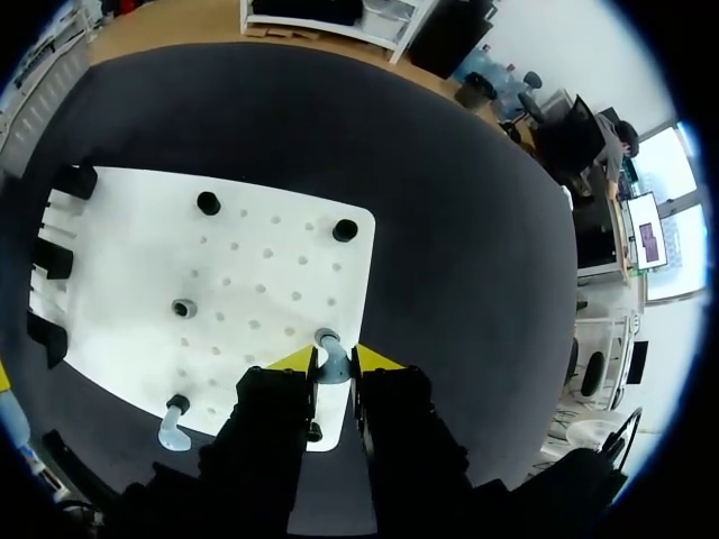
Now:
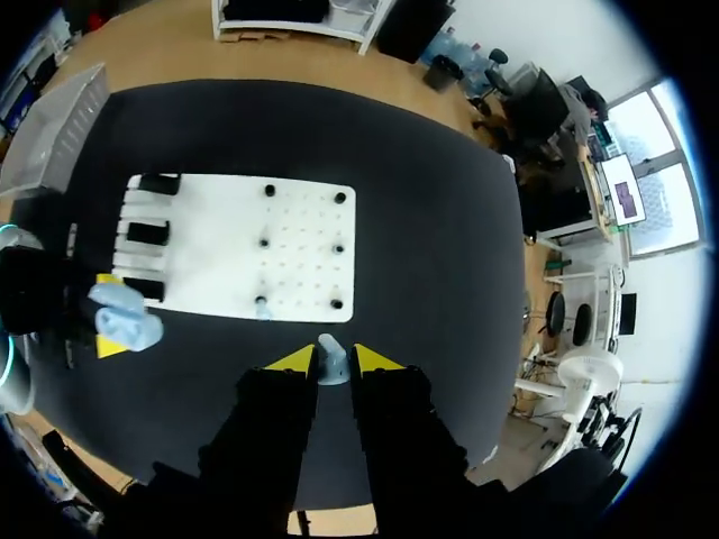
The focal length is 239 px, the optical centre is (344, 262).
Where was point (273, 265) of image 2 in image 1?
[203, 348]
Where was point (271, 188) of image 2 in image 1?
[210, 199]
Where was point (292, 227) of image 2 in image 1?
[243, 280]
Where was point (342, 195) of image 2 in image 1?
[349, 226]
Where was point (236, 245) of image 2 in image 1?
[147, 299]
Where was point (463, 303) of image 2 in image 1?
[506, 399]
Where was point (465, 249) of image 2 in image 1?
[524, 322]
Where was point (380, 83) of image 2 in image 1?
hidden
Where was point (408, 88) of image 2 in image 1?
hidden
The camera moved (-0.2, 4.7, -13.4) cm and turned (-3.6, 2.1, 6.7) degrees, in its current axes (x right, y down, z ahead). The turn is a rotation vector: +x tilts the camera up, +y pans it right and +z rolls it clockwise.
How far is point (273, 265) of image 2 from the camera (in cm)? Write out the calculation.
Match in image 1: (203, 348)
Lens distortion: too large to triangulate
Depth by eye ≈ 24.5 cm
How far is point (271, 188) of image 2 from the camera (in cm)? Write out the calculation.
Match in image 1: (210, 199)
Lens distortion: too large to triangulate
Depth by eye ≈ 24.1 cm
